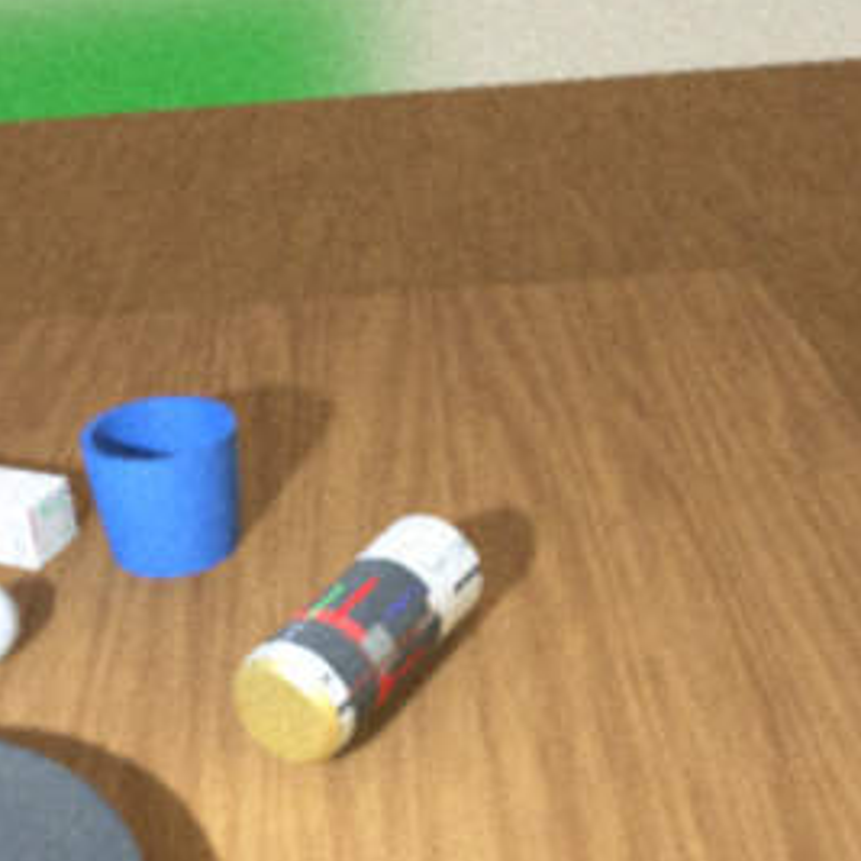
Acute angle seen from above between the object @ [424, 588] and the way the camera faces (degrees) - 31°
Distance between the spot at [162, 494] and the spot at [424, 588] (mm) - 158 mm
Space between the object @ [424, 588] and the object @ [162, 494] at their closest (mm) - 96 mm
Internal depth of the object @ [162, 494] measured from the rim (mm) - 65 mm
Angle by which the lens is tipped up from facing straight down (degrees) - 64°
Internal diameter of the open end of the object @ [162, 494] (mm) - 70 mm
